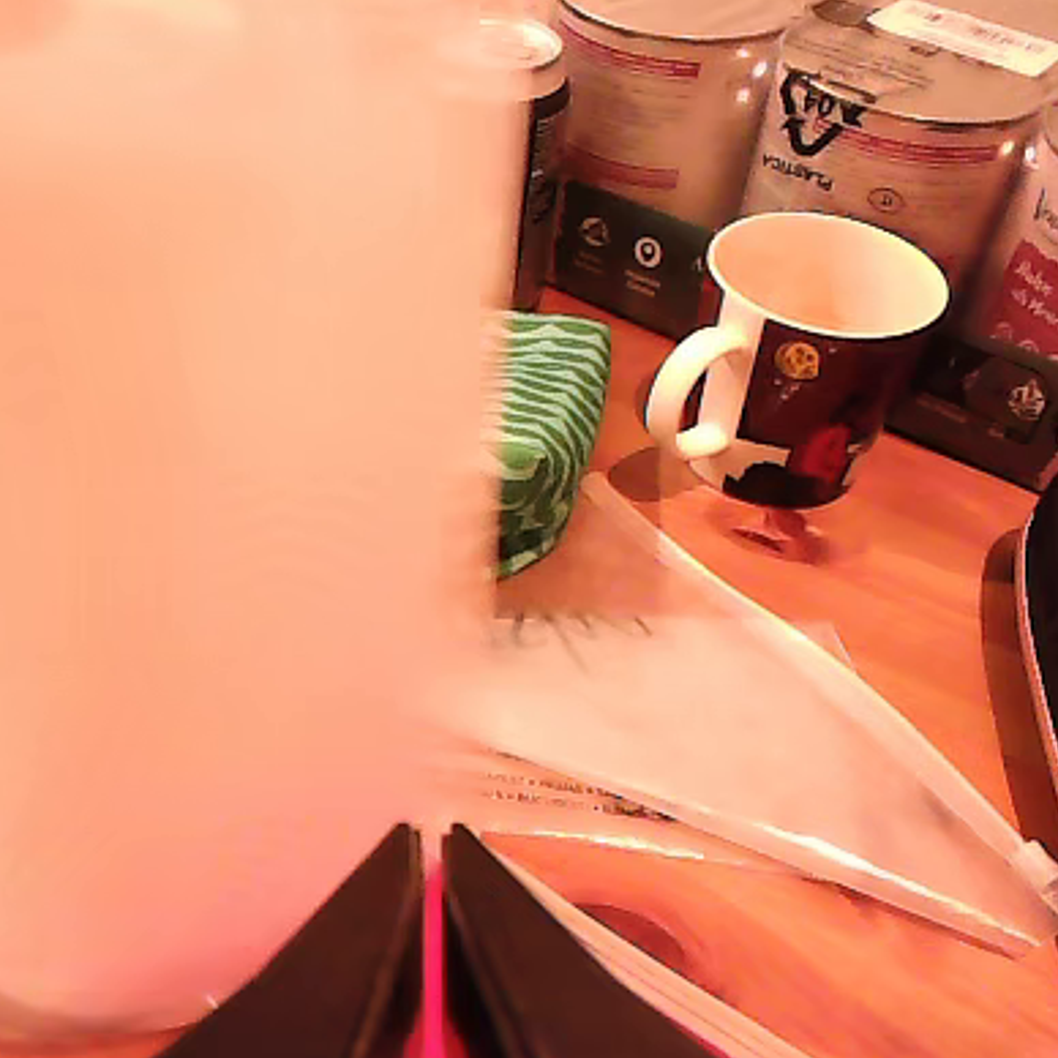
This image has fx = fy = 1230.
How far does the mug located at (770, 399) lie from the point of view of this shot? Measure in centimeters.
Roughly 42.6 centimeters.
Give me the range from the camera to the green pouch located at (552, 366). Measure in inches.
About 17.9 inches.
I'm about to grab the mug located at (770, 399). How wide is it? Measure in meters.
Approximately 0.071 meters.
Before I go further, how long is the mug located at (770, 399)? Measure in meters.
0.107 meters end to end.
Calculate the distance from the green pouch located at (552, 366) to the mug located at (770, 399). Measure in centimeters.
About 8.0 centimeters.
